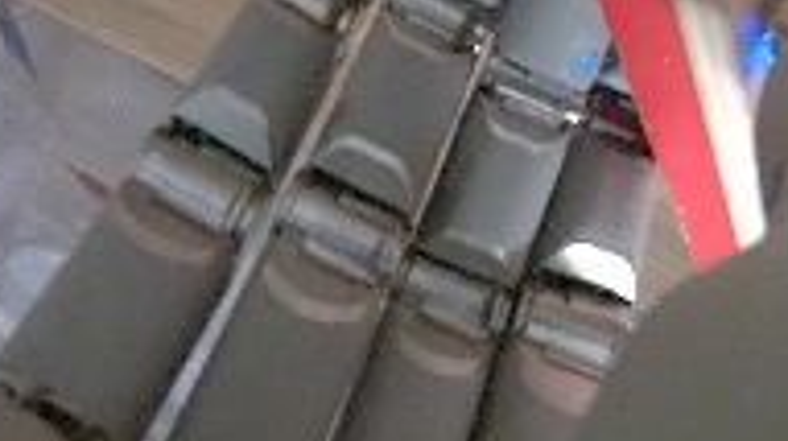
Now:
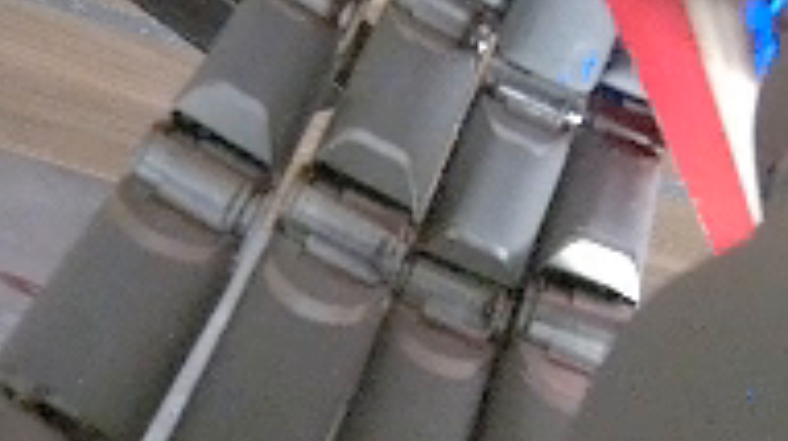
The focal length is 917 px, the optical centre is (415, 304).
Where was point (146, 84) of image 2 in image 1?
out of view
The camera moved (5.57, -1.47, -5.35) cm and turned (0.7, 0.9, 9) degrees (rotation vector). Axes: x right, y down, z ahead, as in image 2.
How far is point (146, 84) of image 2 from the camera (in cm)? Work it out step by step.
Same point in image 1: out of view, so can't triangulate
Depth by eye ≈ 45.7 cm
